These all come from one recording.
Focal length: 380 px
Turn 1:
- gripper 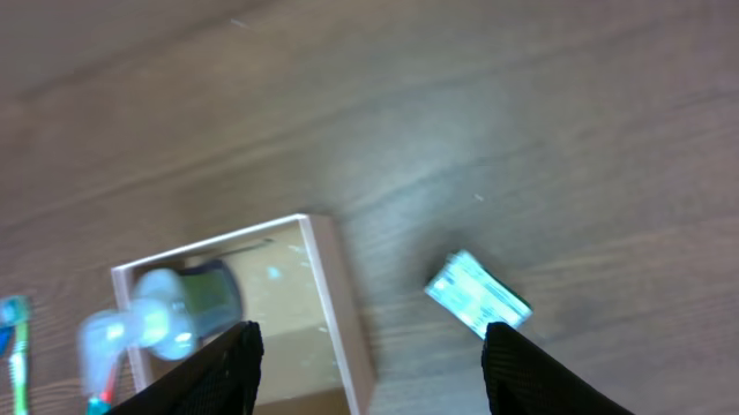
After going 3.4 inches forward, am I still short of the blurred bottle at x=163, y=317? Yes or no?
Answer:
Yes.
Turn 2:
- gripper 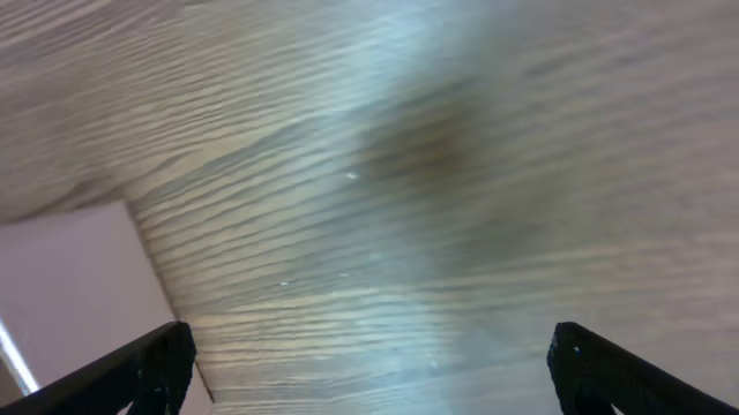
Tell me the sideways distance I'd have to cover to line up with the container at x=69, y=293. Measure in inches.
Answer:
Left: 6.5 inches.
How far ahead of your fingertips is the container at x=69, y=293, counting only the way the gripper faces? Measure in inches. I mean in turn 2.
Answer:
3.7 inches.
